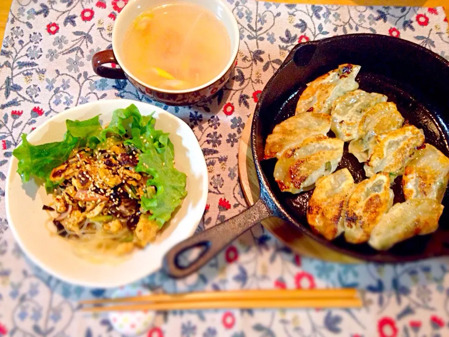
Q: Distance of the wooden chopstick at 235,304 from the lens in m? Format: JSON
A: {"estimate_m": 0.340}
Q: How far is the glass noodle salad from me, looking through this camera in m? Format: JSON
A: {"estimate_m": 0.379}
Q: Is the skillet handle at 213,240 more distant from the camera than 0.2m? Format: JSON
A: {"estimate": true}
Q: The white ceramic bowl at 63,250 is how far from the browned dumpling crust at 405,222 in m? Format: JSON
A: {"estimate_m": 0.295}
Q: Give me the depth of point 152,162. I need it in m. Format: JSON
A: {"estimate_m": 0.386}
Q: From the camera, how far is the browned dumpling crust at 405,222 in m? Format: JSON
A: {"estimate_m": 0.395}
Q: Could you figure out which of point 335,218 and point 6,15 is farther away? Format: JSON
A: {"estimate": "point 6,15"}
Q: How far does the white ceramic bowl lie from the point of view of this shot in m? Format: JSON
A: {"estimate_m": 0.369}
